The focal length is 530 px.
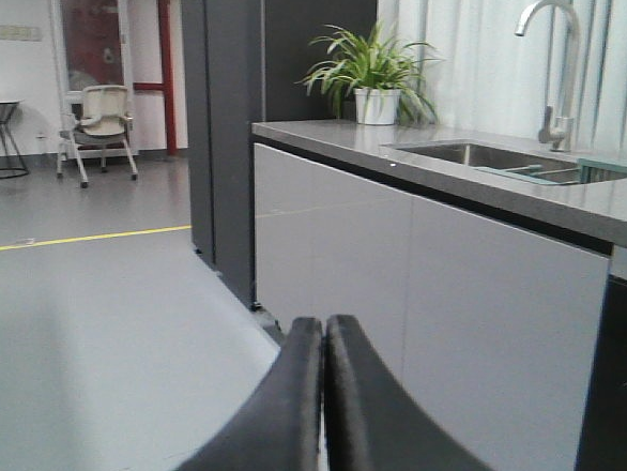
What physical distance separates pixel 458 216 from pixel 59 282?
2.097 metres

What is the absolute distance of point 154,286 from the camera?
2.518 meters

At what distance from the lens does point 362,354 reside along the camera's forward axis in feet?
0.318

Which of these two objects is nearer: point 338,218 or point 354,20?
point 338,218

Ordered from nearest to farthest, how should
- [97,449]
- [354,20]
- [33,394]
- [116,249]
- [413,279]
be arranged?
[413,279]
[97,449]
[33,394]
[354,20]
[116,249]

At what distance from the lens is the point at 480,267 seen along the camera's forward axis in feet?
3.548

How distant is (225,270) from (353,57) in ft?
3.836

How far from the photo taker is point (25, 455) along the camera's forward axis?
1424 mm

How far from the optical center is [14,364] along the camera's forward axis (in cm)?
184.1

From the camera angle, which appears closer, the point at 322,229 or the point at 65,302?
the point at 322,229

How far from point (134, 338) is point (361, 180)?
116.7 centimetres

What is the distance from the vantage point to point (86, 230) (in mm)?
3314

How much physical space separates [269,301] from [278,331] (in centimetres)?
13.0

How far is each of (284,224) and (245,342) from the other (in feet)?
1.652

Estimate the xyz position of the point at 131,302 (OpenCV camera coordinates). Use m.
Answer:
(-0.810, 0.297, 2.341)

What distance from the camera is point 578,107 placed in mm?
1531

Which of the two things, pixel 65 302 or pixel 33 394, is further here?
pixel 65 302

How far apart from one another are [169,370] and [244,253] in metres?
0.612

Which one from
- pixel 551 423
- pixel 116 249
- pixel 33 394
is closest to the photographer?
pixel 551 423

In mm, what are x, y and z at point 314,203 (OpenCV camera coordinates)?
(1, -99, 1649)

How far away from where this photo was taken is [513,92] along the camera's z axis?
1.721 meters

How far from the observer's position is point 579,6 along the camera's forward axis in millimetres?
1476

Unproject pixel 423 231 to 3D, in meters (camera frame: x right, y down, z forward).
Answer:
(0.250, -0.009, 1.218)
